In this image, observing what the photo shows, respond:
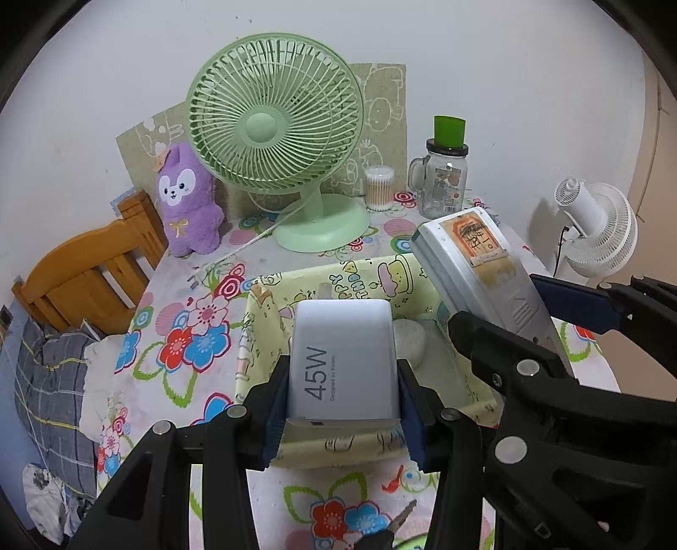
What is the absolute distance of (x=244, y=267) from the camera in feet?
1.31

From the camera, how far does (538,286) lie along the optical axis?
0.332 ft

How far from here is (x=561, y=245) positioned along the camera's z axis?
507 mm

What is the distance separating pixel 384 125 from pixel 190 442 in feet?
1.77

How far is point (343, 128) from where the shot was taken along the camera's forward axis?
0.25m

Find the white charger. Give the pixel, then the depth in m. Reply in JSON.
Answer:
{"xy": [345, 360], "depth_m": 0.104}

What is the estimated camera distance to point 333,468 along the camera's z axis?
19.6 centimetres

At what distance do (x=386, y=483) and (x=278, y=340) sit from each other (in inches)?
6.69

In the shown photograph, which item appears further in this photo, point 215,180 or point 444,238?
point 215,180

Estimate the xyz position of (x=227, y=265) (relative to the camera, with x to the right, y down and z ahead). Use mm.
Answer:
(-192, -52, 408)

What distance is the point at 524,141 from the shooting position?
0.44m

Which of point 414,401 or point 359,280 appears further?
point 359,280

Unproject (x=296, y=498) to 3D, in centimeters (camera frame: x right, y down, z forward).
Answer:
(-4.0, 18.1, 17.8)

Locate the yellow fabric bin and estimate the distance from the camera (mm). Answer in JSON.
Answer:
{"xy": [339, 453], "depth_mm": 124}

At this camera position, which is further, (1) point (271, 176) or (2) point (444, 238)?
(1) point (271, 176)

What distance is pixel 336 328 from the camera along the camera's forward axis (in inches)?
4.45

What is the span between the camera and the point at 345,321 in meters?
0.12

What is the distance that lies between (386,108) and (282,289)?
0.41 meters

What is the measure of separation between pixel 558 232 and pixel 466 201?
0.55 meters
